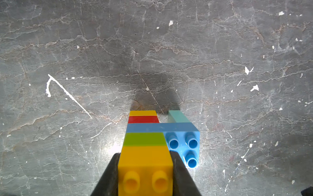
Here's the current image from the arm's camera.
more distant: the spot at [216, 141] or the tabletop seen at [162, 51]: the spot at [216, 141]
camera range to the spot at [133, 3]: 146 mm
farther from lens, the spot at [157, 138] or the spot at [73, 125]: the spot at [73, 125]
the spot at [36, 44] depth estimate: 141 mm
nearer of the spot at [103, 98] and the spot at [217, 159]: the spot at [103, 98]
